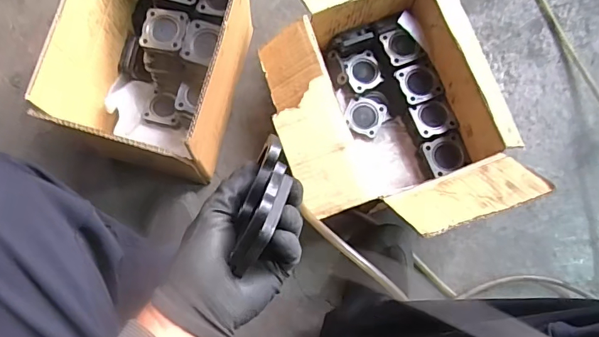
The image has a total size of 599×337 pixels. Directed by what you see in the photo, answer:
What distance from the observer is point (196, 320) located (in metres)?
0.33

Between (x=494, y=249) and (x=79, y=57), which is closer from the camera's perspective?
(x=79, y=57)

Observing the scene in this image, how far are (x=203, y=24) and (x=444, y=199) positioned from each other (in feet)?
1.49

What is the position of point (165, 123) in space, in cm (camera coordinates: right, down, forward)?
(-23.9, -8.0, 79.9)

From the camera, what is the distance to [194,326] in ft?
1.07

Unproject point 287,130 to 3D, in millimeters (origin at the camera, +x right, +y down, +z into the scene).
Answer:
(-18, -56, 662)

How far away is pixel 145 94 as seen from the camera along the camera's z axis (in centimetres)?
80.1

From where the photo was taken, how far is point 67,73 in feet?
2.03

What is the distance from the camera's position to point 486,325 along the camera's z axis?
241 mm

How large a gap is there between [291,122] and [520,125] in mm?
461

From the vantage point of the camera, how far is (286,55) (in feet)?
2.34

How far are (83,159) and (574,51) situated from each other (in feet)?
3.07

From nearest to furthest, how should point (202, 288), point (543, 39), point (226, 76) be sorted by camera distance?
point (202, 288) → point (226, 76) → point (543, 39)

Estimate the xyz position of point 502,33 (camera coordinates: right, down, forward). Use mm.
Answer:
(397, -265, 876)

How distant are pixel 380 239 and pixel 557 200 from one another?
0.33m

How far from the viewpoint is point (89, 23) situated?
651mm

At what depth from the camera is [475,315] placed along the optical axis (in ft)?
0.81

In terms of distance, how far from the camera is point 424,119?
76.9 centimetres

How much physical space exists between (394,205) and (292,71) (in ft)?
0.86

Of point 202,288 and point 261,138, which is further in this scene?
point 261,138

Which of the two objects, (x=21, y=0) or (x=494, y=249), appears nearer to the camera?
(x=494, y=249)

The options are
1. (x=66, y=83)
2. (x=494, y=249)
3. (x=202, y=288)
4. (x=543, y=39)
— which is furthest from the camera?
(x=543, y=39)

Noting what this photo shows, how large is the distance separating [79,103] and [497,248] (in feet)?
2.35
